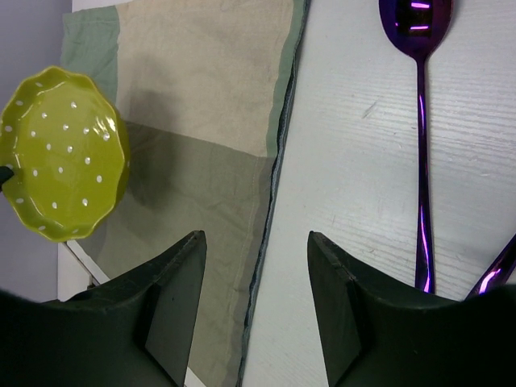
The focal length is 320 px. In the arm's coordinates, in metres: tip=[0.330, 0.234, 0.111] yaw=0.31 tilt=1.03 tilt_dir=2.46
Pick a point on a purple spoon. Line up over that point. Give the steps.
Purple spoon: pixel (414, 24)
Going straight down, the gripper lands at: (358, 214)
Gap right in the image ≈ 0.042 m
Gap up in the image ≈ 0.114 m
Image right, in the arm's axes = (cos(yaw), sin(yaw)) = (cos(0.31), sin(0.31)) = (0.952, 0.305)
Image up, in the arm's axes = (-sin(yaw), cos(yaw)) = (-0.305, 0.952)
Move = gap right × image right + gap up × image up = 0.042 × (0.952, 0.305) + 0.114 × (-0.305, 0.952) = (0.005, 0.121) m
Goal = tip + move = (0.330, 0.234) + (0.005, 0.121) = (0.335, 0.355) m
Distance to move = √(0.005² + 0.121²) = 0.121 m
Lined up before moving (within 0.02 m)? 0.121 ≥ 0.02, so no
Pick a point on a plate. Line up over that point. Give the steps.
Plate: pixel (65, 143)
Going straight down, the gripper lands at: (358, 214)
Gap right in the image ≈ -0.309 m
Gap up in the image ≈ 0.067 m
Image right, in the arm's axes = (cos(yaw), sin(yaw)) = (cos(0.31), sin(0.31)) = (0.952, 0.305)
Image up, in the arm's axes = (-sin(yaw), cos(yaw)) = (-0.305, 0.952)
Move = gap right × image right + gap up × image up = -0.309 × (0.952, 0.305) + 0.067 × (-0.305, 0.952) = (-0.315, -0.030) m
Goal = tip + move = (0.330, 0.234) + (-0.315, -0.030) = (0.015, 0.204) m
Distance to move = √((-0.315)² + (-0.030)²) = 0.316 m
Lined up before moving (within 0.02 m)? 0.316 ≥ 0.02, so no
